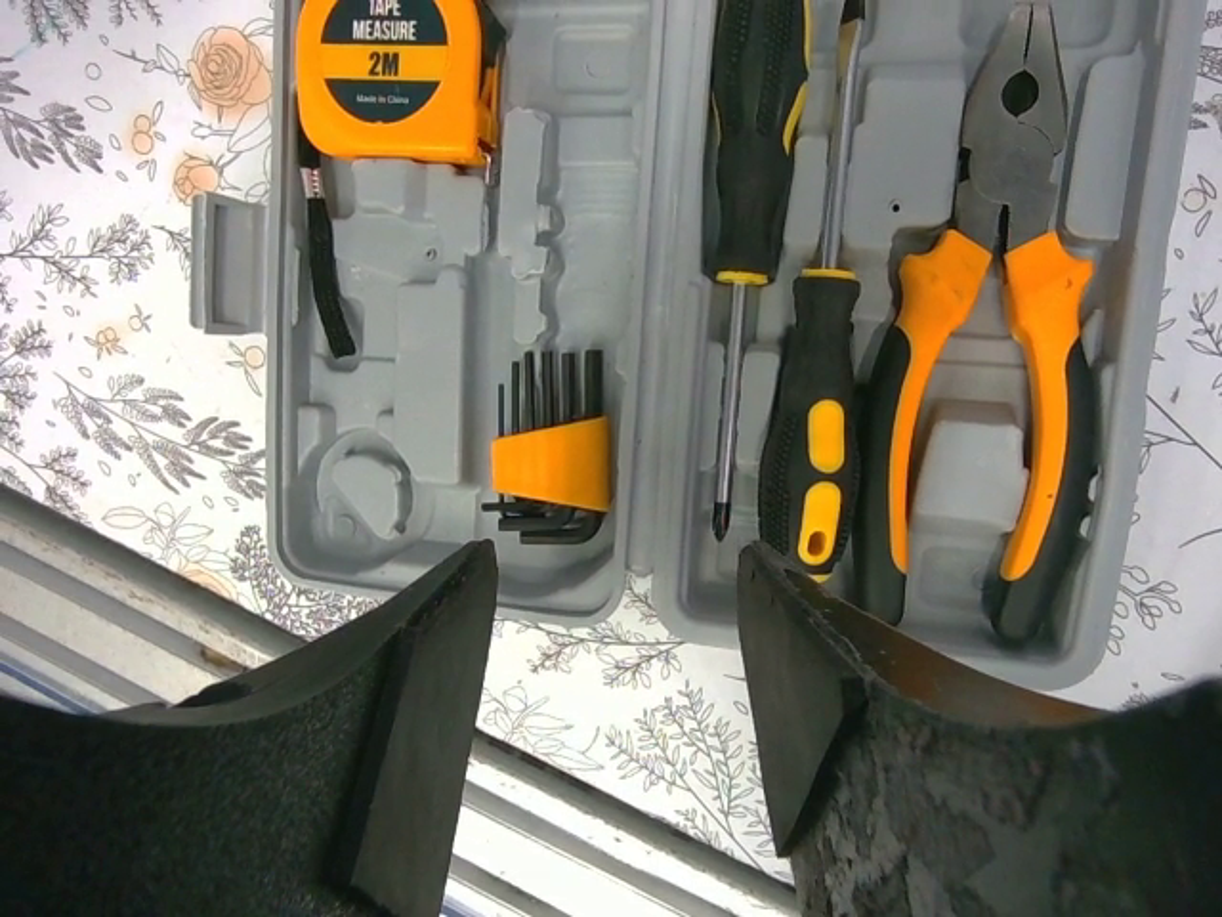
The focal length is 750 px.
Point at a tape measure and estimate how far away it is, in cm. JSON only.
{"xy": [396, 75], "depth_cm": 21.5}
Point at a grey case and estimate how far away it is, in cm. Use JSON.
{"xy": [575, 253], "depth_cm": 23.0}
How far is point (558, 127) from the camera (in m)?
0.22
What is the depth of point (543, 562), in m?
0.24
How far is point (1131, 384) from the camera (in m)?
0.18
